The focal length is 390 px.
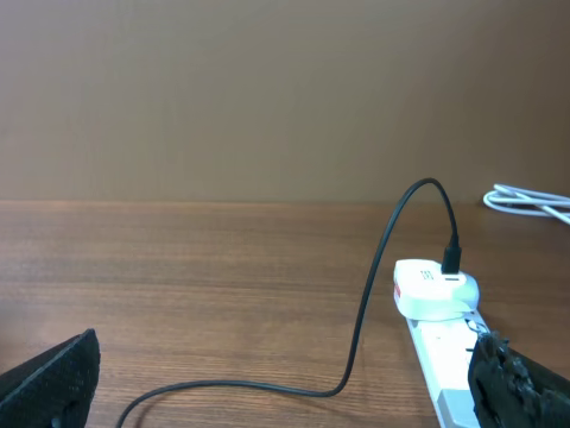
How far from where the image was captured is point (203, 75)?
557 millimetres

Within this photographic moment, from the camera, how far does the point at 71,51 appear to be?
54.8 centimetres

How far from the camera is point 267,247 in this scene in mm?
503

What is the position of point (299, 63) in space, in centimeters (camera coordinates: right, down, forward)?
(2.1, -21.3, 54.6)

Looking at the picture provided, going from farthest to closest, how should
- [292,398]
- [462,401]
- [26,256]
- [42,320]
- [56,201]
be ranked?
[56,201]
[26,256]
[42,320]
[292,398]
[462,401]

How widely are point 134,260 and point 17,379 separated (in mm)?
429

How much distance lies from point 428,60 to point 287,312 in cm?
40.0

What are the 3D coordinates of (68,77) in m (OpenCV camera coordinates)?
(-0.320, -0.201, 0.564)

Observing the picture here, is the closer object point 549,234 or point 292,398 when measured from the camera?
point 292,398

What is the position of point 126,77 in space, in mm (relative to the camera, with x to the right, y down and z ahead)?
(-233, -200, 562)

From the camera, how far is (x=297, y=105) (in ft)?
1.877

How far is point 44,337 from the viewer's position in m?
0.356

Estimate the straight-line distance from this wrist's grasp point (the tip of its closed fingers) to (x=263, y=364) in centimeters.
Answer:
25.0

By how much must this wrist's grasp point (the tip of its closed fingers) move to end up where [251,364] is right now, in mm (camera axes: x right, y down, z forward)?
(-29, 93, 231)

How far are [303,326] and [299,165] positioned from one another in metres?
0.307

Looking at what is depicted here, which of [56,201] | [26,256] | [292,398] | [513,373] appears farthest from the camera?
[56,201]

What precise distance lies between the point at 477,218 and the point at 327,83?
30.3cm

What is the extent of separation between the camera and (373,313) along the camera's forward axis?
1.265ft

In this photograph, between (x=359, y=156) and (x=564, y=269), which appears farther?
(x=359, y=156)

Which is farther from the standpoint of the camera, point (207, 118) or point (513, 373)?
point (207, 118)

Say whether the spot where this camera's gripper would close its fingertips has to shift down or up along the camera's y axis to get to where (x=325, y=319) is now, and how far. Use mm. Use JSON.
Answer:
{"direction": "down", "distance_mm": 68}

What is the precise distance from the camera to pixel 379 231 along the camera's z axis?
1.783 feet

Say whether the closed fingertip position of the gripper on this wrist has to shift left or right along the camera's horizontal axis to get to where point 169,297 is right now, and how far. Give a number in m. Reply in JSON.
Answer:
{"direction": "left", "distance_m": 0.123}

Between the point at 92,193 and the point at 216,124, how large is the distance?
25.0cm

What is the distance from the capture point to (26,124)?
23.55 inches

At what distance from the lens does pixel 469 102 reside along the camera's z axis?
56.1 cm

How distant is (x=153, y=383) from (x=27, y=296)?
204 mm
